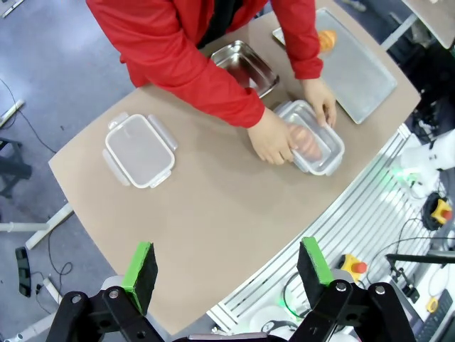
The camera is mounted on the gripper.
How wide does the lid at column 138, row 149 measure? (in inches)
~5.2 inches.
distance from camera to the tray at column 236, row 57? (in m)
~0.724 meters.
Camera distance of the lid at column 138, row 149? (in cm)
~64.8 centimeters.
